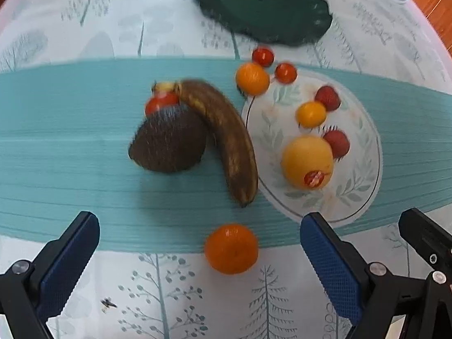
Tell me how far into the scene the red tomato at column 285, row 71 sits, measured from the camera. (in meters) 0.286 m.
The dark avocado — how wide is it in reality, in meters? 0.059 m.
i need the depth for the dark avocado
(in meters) 0.207 m.
